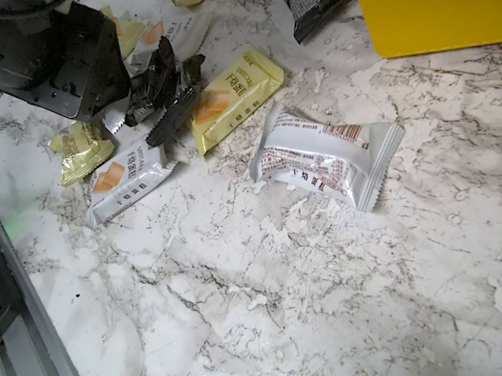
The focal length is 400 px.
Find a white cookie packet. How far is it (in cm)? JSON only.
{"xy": [323, 158], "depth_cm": 22.9}
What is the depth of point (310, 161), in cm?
23.4
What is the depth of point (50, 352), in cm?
29.2
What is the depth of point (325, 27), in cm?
31.3
